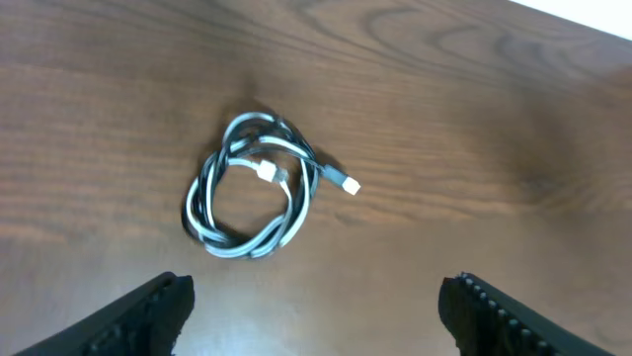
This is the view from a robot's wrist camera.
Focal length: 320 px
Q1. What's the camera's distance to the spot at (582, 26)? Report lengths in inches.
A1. 23.7

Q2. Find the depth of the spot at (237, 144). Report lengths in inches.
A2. 11.3

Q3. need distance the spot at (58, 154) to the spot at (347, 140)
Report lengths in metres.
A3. 0.270

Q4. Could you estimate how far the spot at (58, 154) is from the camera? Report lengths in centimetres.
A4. 26.0

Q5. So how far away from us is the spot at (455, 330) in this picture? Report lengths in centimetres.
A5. 9.7

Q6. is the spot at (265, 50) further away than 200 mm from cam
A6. yes

